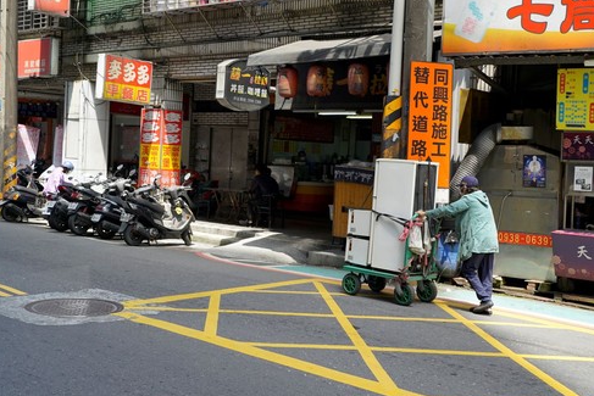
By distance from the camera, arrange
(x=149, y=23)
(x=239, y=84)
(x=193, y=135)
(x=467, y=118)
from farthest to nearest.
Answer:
1. (x=193, y=135)
2. (x=149, y=23)
3. (x=239, y=84)
4. (x=467, y=118)

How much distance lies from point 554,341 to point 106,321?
15.2 feet

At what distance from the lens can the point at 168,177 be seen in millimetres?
16688

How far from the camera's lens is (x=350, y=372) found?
216 inches

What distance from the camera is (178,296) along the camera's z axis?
8008 millimetres

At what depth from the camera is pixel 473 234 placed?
8.23m

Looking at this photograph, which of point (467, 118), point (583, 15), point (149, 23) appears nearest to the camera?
point (583, 15)

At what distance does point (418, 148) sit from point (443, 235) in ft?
4.32

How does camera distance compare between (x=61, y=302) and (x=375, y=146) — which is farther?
(x=375, y=146)

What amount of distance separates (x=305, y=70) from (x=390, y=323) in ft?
22.8

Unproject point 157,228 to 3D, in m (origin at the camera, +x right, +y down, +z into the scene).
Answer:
(-2.60, 0.57, 12.41)

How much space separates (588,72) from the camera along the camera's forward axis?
9.41 metres

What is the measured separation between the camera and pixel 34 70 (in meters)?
19.5

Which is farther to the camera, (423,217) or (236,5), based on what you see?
(236,5)

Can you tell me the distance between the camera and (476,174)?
405 inches

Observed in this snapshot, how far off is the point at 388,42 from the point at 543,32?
9.11 ft

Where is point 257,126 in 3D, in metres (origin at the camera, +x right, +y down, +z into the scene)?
(-1.07, -1.98, 18.27)

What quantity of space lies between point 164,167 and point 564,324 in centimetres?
1103

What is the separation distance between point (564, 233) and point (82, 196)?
29.4 feet

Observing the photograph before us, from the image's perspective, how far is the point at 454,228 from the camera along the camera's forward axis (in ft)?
30.6

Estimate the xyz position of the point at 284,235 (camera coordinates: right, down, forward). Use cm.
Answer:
(-26, 80, 1412)

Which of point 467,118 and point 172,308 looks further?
point 467,118

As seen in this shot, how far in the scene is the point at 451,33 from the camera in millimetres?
9703
